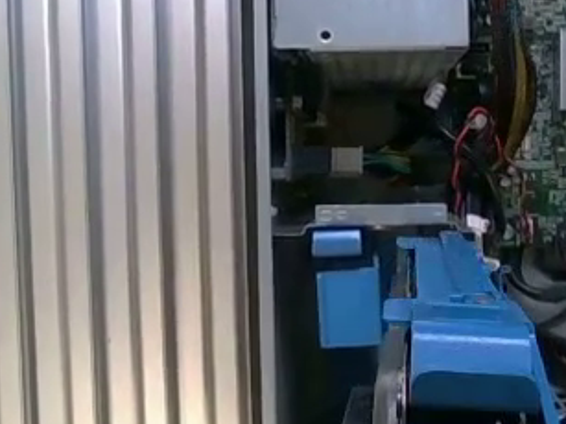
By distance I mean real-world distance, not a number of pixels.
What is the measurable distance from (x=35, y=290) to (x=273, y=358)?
226mm

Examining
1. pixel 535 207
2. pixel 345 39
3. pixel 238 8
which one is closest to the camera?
pixel 345 39

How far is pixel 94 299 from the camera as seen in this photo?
42.2 centimetres

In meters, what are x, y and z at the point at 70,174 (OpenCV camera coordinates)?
(-0.114, -0.021, 0.416)

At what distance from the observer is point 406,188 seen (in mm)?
305

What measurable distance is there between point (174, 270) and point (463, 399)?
0.315 metres

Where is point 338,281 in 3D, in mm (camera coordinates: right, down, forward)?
(19, 23, 244)

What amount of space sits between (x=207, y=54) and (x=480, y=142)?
16.4 centimetres

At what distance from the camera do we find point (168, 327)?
0.418 meters

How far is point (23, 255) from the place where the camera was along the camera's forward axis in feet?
1.401

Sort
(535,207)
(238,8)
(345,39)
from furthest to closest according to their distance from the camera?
1. (238,8)
2. (535,207)
3. (345,39)

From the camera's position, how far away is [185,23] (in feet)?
1.324

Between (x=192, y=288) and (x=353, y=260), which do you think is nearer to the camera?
(x=353, y=260)

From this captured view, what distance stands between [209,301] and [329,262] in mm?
179

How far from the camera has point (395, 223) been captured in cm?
24.2

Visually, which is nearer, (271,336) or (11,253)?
(271,336)

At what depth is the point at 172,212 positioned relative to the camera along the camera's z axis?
0.412m

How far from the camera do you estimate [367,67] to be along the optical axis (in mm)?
274

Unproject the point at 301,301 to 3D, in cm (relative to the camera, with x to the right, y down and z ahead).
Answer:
(0.7, 3.1, 25.8)

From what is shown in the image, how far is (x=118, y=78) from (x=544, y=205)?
238 millimetres

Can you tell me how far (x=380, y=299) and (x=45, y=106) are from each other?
0.248m

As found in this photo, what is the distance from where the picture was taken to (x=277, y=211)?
0.262m
